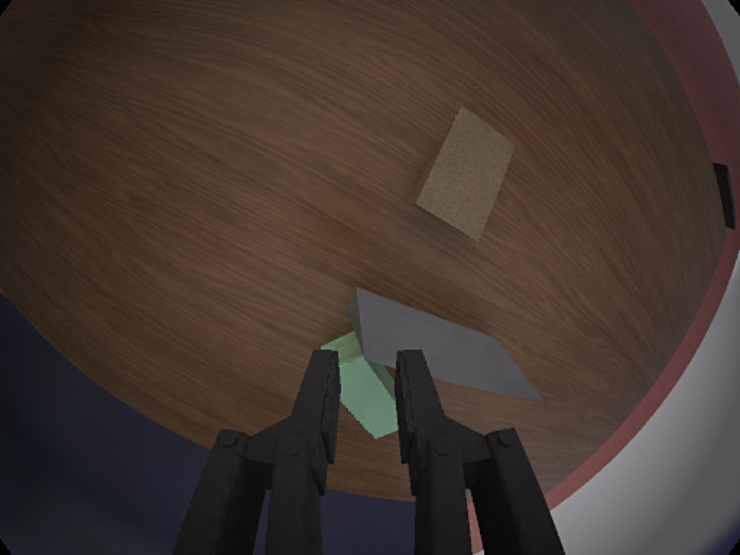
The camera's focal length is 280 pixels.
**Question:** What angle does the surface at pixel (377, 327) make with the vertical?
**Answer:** 0 deg

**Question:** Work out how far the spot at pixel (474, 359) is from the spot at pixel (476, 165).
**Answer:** 11.7 cm

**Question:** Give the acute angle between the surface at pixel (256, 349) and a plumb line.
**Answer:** 90 deg

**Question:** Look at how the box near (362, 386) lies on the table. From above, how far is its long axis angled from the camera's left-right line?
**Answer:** 62 deg

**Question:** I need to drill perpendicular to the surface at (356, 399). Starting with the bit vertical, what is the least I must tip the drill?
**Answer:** 0 deg

